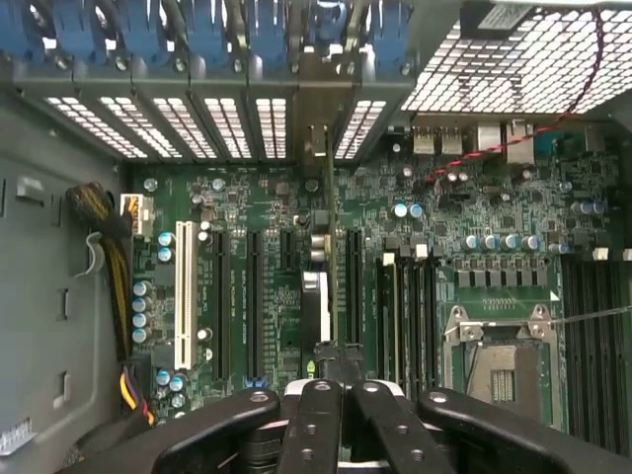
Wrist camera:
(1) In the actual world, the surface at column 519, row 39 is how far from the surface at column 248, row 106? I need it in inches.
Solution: Somewhere around 4.3in.
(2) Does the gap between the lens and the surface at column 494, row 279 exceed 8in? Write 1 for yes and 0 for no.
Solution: 1
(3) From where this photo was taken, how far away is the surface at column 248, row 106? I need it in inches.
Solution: That's 6.2in.
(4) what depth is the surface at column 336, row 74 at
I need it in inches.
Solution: It's 5.6in away.
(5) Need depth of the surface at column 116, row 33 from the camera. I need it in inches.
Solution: 5.1in.
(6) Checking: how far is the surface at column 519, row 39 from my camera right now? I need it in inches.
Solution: Depth: 5.8in.
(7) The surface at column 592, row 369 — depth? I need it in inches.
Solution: 9.9in, roughly.
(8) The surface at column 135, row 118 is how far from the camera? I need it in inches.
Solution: Looks like 6.6in.
